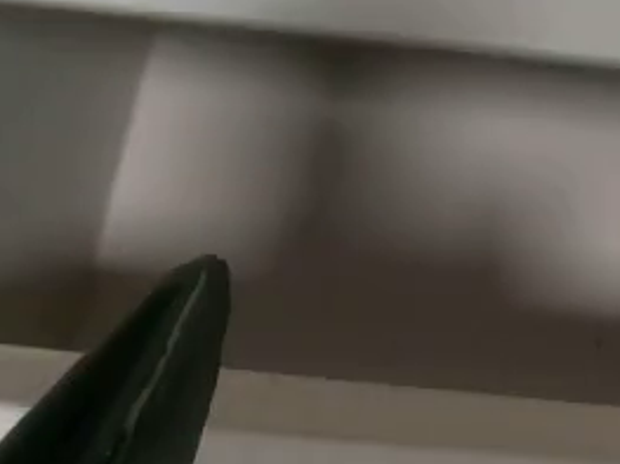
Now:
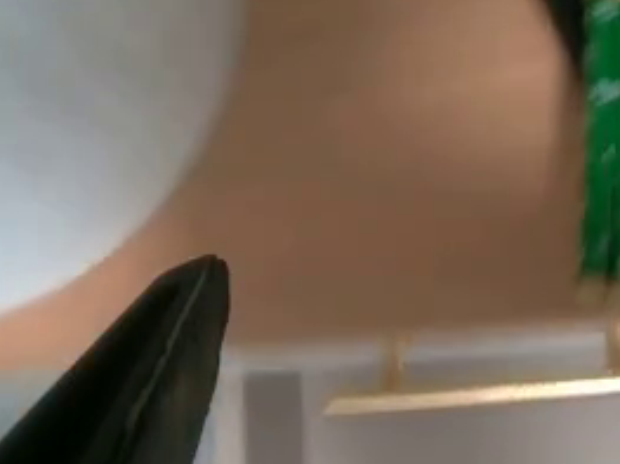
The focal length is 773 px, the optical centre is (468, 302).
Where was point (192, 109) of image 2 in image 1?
out of view
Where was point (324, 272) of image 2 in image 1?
out of view
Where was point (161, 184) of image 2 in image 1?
out of view
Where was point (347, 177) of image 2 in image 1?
out of view
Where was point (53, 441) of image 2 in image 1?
on the gripper
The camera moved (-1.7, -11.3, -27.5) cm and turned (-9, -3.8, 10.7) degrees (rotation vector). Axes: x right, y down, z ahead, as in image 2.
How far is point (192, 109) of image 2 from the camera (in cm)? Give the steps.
Match in image 1: out of view, so can't triangulate
Depth by eye ~ 21.7 cm
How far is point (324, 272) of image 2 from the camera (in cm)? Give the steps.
Match in image 1: out of view, so can't triangulate
Depth by eye ~ 22.1 cm
